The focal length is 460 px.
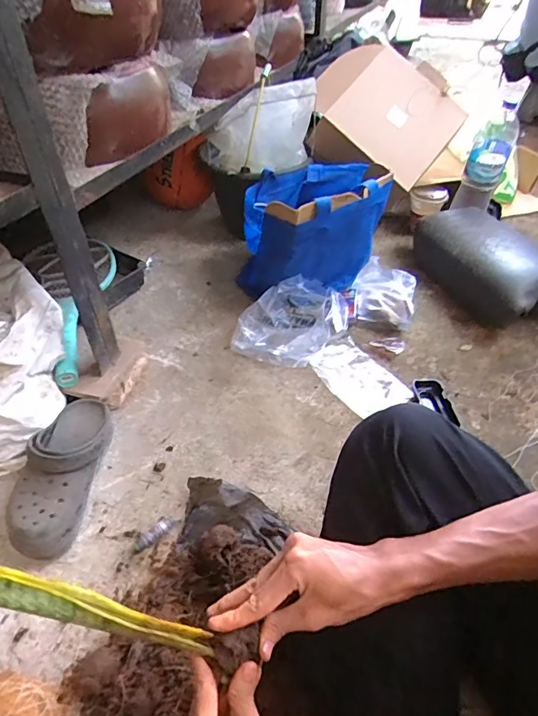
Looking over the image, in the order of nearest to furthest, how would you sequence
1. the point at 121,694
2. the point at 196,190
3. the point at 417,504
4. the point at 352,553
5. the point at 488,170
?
the point at 352,553
the point at 417,504
the point at 121,694
the point at 488,170
the point at 196,190

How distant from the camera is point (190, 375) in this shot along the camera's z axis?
2.804 feet

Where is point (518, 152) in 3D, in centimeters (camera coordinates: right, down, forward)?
(68.5, -56.7, 125.7)

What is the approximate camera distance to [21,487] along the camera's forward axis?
635mm

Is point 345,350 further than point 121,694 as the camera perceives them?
Yes

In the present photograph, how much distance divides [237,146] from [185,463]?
69.9 centimetres

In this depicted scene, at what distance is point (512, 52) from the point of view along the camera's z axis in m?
1.57

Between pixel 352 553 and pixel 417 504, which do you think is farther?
pixel 417 504

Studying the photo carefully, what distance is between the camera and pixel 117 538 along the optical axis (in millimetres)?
641

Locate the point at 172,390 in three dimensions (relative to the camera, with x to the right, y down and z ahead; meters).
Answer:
(-0.173, 0.058, 0.823)

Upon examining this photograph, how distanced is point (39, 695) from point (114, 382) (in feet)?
1.41

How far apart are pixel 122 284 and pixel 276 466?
21.12 inches

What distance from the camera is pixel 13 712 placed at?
1.514 feet

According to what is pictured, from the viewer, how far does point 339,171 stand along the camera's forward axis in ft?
3.13

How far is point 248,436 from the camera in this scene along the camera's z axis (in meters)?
0.77

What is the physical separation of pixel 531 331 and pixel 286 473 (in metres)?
0.63

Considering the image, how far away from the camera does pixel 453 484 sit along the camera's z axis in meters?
0.44

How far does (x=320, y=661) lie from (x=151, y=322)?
68.3 centimetres

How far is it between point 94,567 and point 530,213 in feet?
4.55

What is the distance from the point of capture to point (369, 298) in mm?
954

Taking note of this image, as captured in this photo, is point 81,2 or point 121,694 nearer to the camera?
point 121,694

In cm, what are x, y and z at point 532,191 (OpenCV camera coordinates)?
(79.1, -50.1, 137.7)

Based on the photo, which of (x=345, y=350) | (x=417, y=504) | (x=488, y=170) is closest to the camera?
(x=417, y=504)
